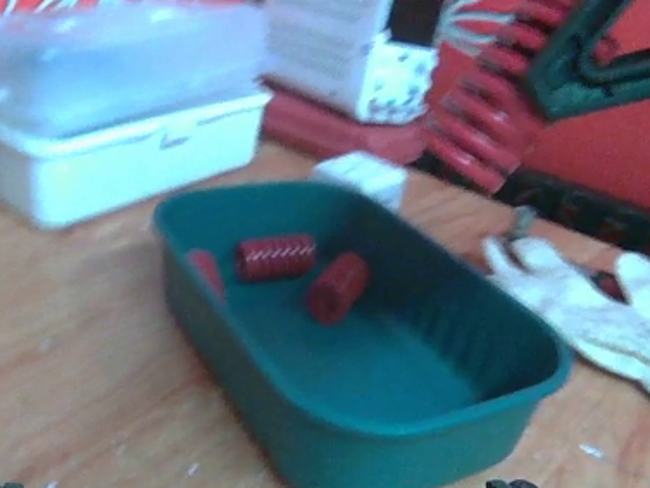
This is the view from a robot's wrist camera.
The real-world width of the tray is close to 24 centimeters.
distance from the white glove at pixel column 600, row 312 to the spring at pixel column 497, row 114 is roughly 35 centimeters
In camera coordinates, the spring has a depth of 18 centimeters.
